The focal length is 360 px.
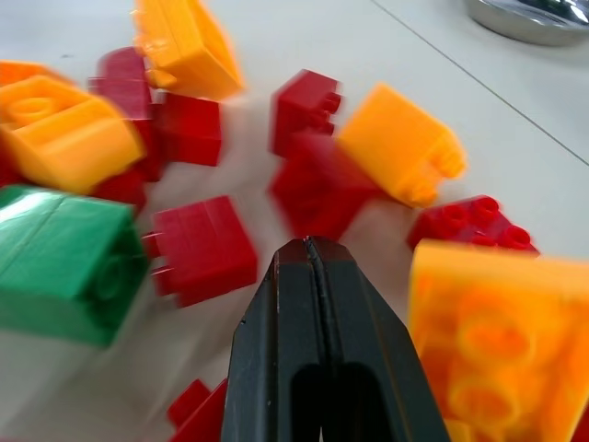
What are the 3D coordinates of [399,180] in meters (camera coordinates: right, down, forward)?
(0.045, -0.016, 0.149)

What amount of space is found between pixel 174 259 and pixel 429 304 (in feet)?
0.242

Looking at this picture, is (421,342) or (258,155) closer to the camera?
(421,342)

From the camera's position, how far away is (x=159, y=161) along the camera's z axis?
16.1 centimetres

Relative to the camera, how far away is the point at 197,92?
17.1 cm

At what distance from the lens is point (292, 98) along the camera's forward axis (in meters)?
0.165

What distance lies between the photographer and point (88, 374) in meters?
0.108

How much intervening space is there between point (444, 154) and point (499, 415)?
0.102 m

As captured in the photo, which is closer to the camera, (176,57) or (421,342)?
(421,342)

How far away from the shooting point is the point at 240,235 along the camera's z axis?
12.1 centimetres

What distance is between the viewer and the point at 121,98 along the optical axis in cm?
15.0

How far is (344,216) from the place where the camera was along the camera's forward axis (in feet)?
0.452

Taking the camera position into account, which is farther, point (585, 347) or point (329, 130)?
point (329, 130)

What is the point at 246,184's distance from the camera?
16.9cm

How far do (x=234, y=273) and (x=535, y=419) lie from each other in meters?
0.084

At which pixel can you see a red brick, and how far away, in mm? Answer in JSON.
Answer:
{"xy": [204, 248], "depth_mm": 115}

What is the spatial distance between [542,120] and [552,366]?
21.5 centimetres

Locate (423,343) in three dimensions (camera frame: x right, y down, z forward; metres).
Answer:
(0.030, 0.028, 0.081)
